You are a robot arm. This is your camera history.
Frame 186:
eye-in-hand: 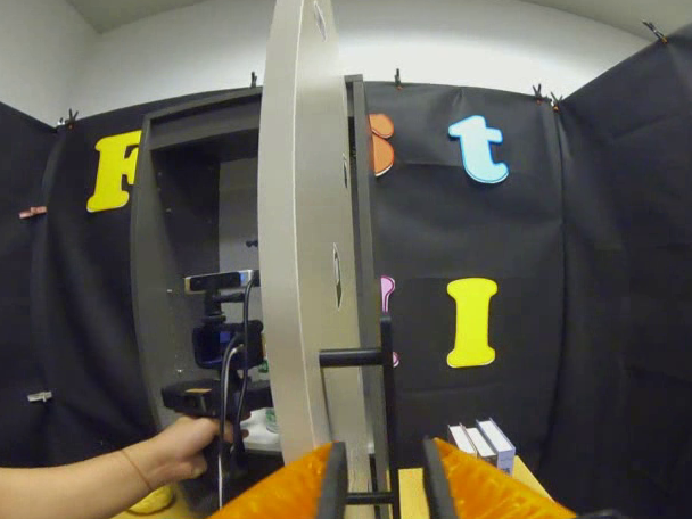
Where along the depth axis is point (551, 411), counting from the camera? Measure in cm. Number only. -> 100.6
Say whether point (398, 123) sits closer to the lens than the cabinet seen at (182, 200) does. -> no
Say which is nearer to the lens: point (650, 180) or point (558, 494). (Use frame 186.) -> point (650, 180)
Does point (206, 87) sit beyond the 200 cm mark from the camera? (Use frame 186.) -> no
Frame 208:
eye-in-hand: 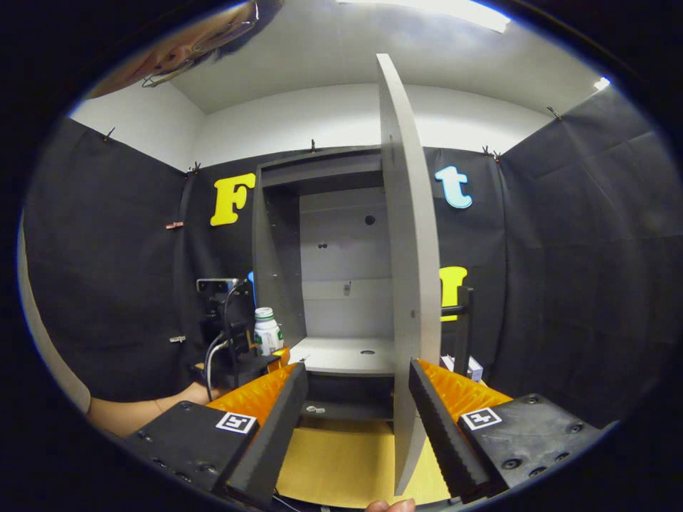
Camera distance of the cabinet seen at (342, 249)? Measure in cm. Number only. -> 89.3
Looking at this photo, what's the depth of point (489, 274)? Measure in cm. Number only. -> 99.8
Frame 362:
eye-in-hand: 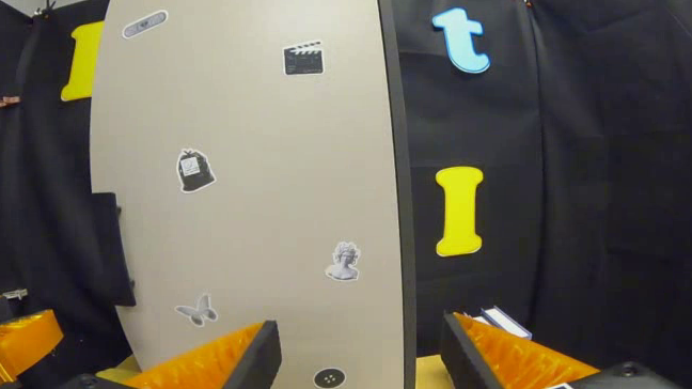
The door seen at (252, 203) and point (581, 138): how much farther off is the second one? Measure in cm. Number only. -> 50.5
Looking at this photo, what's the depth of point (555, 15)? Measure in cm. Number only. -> 87.6
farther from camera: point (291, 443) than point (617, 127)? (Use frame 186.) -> no
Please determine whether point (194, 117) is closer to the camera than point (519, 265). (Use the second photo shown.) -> no
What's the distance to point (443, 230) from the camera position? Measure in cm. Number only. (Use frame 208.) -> 105.5
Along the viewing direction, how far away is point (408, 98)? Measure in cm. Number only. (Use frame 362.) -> 98.5
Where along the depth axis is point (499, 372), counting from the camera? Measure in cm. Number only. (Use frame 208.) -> 89.2
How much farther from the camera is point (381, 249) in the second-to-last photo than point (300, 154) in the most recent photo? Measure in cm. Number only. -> 49.2
